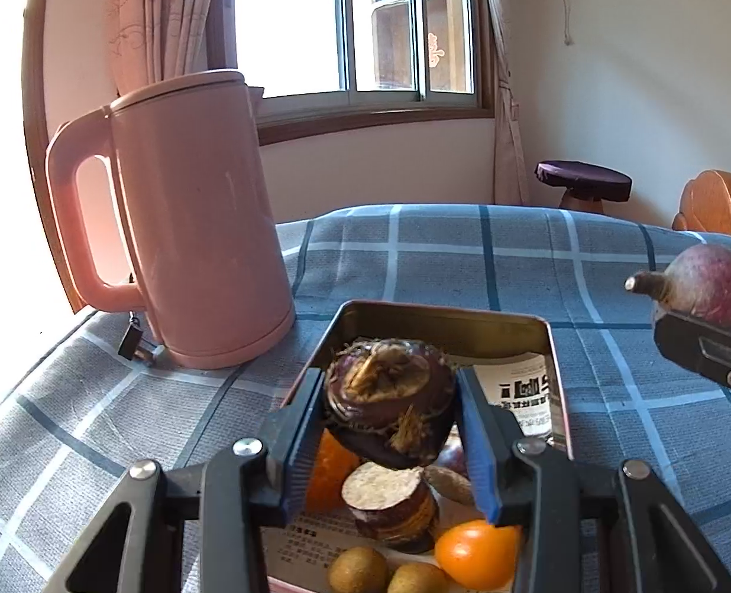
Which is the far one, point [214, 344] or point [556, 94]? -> point [556, 94]
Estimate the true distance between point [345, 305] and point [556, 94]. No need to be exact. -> 2.56 metres
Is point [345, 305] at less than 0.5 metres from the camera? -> yes
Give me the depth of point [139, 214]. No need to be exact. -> 0.23 metres
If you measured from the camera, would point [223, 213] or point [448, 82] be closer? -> point [223, 213]
